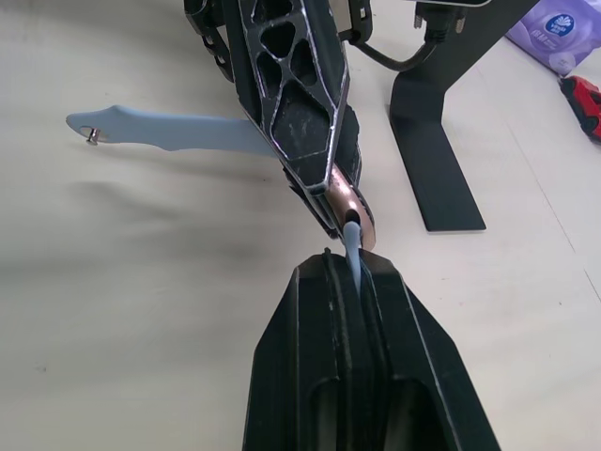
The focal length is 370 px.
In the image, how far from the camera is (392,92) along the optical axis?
28.6cm

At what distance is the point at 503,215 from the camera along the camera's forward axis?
0.914ft

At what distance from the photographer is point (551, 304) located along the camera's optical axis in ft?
0.84

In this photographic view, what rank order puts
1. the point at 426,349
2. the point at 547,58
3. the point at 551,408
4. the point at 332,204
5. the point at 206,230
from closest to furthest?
the point at 426,349 → the point at 332,204 → the point at 206,230 → the point at 551,408 → the point at 547,58

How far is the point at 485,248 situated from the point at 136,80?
0.24 meters

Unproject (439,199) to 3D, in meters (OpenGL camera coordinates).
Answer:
(0.096, 0.016, -0.253)

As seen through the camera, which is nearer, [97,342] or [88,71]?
[97,342]

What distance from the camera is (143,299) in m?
0.15

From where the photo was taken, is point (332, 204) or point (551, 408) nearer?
point (332, 204)

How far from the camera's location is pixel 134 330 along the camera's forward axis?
140mm

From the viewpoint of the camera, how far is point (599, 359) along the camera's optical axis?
0.25 meters

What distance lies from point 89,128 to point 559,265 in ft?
1.06

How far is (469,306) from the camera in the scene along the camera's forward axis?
0.22m

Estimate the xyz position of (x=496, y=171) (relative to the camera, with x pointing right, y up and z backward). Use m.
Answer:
(0.162, 0.042, -0.301)

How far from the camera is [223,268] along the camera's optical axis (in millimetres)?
165

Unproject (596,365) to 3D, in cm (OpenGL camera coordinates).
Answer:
(20.2, -9.8, -24.7)

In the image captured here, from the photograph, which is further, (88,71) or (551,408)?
(551,408)

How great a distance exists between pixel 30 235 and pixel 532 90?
475 millimetres

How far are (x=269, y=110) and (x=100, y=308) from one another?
0.346ft

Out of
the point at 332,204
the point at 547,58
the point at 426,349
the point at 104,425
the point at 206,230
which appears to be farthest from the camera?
the point at 547,58

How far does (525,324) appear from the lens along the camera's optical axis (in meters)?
0.24

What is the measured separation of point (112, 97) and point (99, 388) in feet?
0.43
